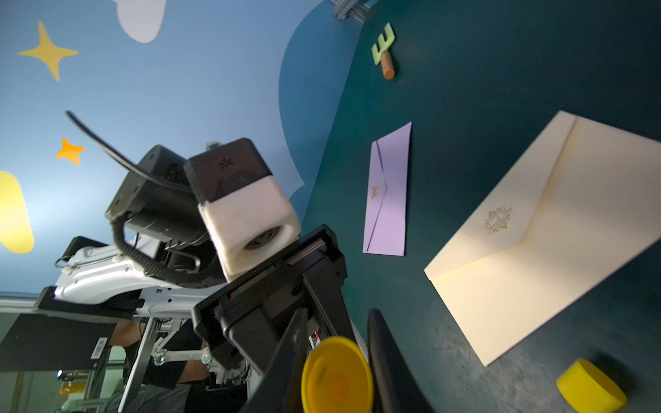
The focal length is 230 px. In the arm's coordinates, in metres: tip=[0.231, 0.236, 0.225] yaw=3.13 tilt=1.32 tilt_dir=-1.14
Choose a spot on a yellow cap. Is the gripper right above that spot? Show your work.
Yellow cap: at (590, 392)
Going straight down, the gripper lands at: (570, 346)
Gap right in the image ≈ 0.006 m
Gap up in the image ≈ -0.025 m
Image right, in the arm's axes = (cos(yaw), sin(yaw)) = (cos(3.13), sin(3.13)) = (-1.000, 0.012)
Image up, in the arm's axes = (-sin(yaw), cos(yaw)) = (-0.012, -1.000)
Move = gap right * image right + gap up * image up = 0.006 * (-1.000, 0.012) + (-0.025) * (-0.012, -1.000) = (-0.006, 0.025) m
Goal = tip + move = (0.231, 0.236) + (-0.006, 0.025) = (0.225, 0.261) m
Length of the move = sqrt((-0.006)^2 + 0.025^2) = 0.026 m
Lined up (within 0.02 m)? 0.026 >= 0.02, so no
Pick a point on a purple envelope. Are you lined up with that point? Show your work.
Purple envelope: at (384, 235)
Going straight down, the gripper lands at: (570, 346)
Gap right in the image ≈ -0.186 m
Gap up in the image ≈ 0.164 m
Image right, in the arm's axes = (cos(yaw), sin(yaw)) = (cos(3.13), sin(3.13)) = (-1.000, 0.012)
Image up, in the arm's axes = (-sin(yaw), cos(yaw)) = (-0.012, -1.000)
Move = gap right * image right + gap up * image up = -0.186 * (-1.000, 0.012) + 0.164 * (-0.012, -1.000) = (0.184, -0.166) m
Goal = tip + move = (0.231, 0.236) + (0.184, -0.166) = (0.415, 0.070) m
Length of the move = sqrt(0.184^2 + (-0.166)^2) = 0.248 m
Lined up (within 0.02 m)? 0.248 >= 0.02, so no
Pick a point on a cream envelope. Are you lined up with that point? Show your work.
Cream envelope: at (568, 217)
Going straight down, the gripper lands at: (570, 346)
Gap right in the image ≈ 0.042 m
Gap up in the image ≈ 0.088 m
Image right, in the arm's axes = (cos(yaw), sin(yaw)) = (cos(3.13), sin(3.13)) = (-1.000, 0.012)
Image up, in the arm's axes = (-sin(yaw), cos(yaw)) = (-0.012, -1.000)
Move = gap right * image right + gap up * image up = 0.042 * (-1.000, 0.012) + 0.088 * (-0.012, -1.000) = (-0.043, -0.087) m
Goal = tip + move = (0.231, 0.236) + (-0.043, -0.087) = (0.188, 0.149) m
Length of the move = sqrt((-0.043)^2 + (-0.087)^2) = 0.097 m
Lined up (within 0.02 m)? 0.097 >= 0.02, so no
